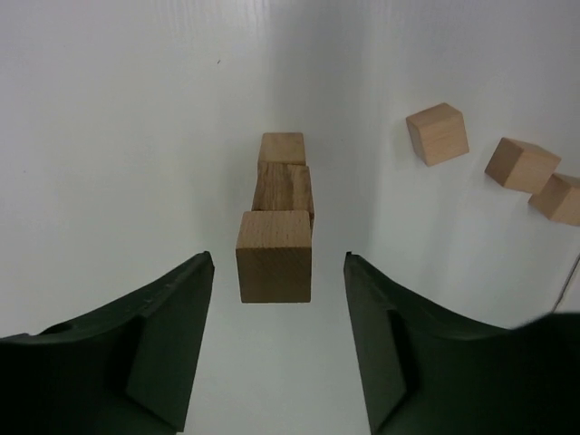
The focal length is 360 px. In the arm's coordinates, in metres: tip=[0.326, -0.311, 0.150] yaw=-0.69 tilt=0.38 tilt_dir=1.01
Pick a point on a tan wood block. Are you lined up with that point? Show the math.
Tan wood block: at (275, 240)
Going straight down, the gripper lands at: (277, 261)
Gap right in the image ≈ -0.001 m
Gap up in the image ≈ 0.012 m
Image right, in the arm's axes = (cos(yaw), sin(yaw)) = (cos(-0.69), sin(-0.69)) = (0.771, -0.637)
Image up, in the arm's axes = (-sin(yaw), cos(yaw)) = (0.637, 0.771)
Move = gap right × image right + gap up × image up = -0.001 × (0.771, -0.637) + 0.012 × (0.637, 0.771) = (0.007, 0.010) m
Goal = tip + move = (0.326, -0.311) + (0.007, 0.010) = (0.333, -0.301) m
Length of the move = √(0.007² + 0.010²) = 0.012 m
Lined up (within 0.02 m)? 0.012 < 0.02, so yes
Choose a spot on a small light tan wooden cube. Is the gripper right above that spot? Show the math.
Small light tan wooden cube: at (438, 133)
Going straight down, the gripper lands at: (277, 261)
Gap right in the image ≈ 0.098 m
Gap up in the image ≈ 0.025 m
Image right, in the arm's axes = (cos(yaw), sin(yaw)) = (cos(-0.69), sin(-0.69)) = (0.771, -0.637)
Image up, in the arm's axes = (-sin(yaw), cos(yaw)) = (0.637, 0.771)
Move = gap right × image right + gap up × image up = 0.098 × (0.771, -0.637) + 0.025 × (0.637, 0.771) = (0.091, -0.043) m
Goal = tip + move = (0.326, -0.311) + (0.091, -0.043) = (0.417, -0.354) m
Length of the move = √(0.091² + (-0.043)²) = 0.101 m
Lined up (within 0.02 m)? 0.101 ≥ 0.02, so no
